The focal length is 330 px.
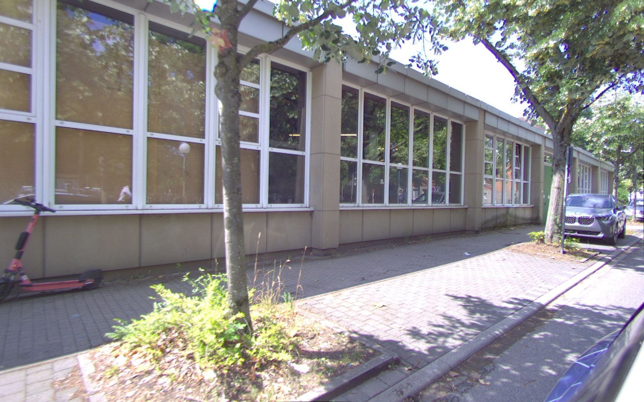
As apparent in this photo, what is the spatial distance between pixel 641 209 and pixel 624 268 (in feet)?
65.6

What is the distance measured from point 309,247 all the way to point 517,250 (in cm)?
550

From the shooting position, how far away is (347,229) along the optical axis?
8.33m

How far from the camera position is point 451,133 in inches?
468

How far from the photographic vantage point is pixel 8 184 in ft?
14.7

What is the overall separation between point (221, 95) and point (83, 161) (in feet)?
11.4

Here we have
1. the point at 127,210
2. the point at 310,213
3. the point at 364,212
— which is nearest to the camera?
the point at 127,210

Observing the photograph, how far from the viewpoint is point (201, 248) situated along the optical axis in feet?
19.4

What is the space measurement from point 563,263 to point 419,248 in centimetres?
309

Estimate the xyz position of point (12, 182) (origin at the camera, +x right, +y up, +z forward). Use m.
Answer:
(-4.14, 0.19, 4.51)

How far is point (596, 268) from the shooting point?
7021mm

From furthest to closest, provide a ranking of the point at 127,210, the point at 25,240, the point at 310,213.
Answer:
the point at 310,213, the point at 127,210, the point at 25,240

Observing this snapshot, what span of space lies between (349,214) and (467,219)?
6.45 metres

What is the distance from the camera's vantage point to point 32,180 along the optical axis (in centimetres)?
463

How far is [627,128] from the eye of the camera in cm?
1414

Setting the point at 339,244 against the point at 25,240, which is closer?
the point at 25,240

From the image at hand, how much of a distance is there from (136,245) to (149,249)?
0.20 metres

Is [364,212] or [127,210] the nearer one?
[127,210]

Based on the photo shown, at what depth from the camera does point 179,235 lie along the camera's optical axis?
5.61m

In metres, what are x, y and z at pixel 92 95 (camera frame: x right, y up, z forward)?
(-3.42, 1.48, 5.06)

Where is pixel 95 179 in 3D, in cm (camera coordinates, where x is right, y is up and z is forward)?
(-338, 26, 507)

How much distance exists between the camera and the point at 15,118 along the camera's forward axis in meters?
4.43

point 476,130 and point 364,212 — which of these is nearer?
point 364,212
